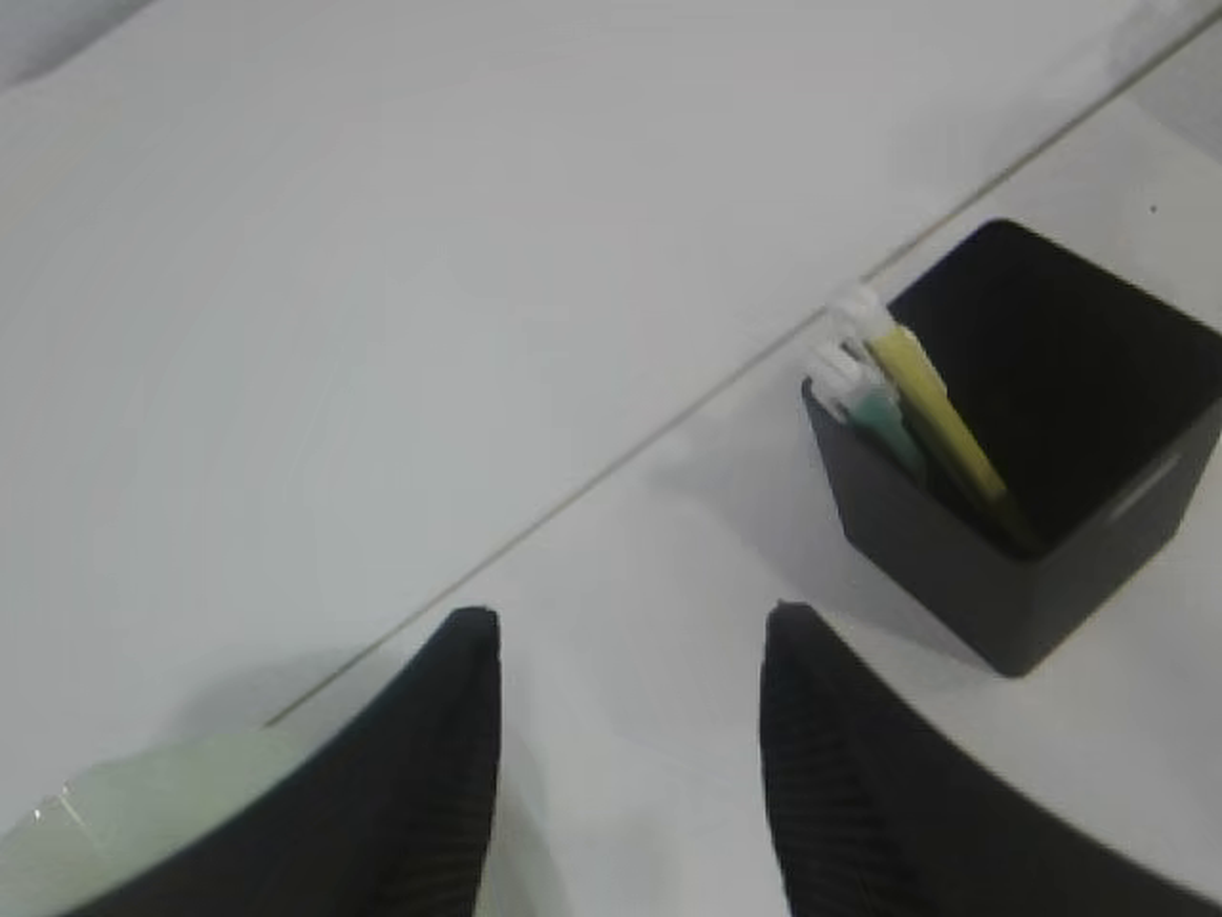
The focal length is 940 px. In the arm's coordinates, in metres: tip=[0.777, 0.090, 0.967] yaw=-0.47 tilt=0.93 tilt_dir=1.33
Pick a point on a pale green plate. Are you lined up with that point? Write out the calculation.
Pale green plate: pixel (132, 833)
Going straight down, the gripper lands at: (817, 854)
Gap right in the image ~ -0.214 m
Gap up in the image ~ 0.007 m
Image right, in the arm's axes = (cos(yaw), sin(yaw)) = (cos(-0.47), sin(-0.47)) = (0.892, -0.453)
Image up, in the arm's axes = (-sin(yaw), cos(yaw)) = (0.453, 0.892)
Move = gap right * image right + gap up * image up = -0.214 * (0.892, -0.453) + 0.007 * (0.453, 0.892) = (-0.188, 0.103) m
Goal = tip + move = (0.777, 0.090) + (-0.188, 0.103) = (0.589, 0.193) m
Distance to move = sqrt((-0.188)**2 + 0.103**2) = 0.214 m
Lined up (within 0.02 m)? 0.214 >= 0.02, so no
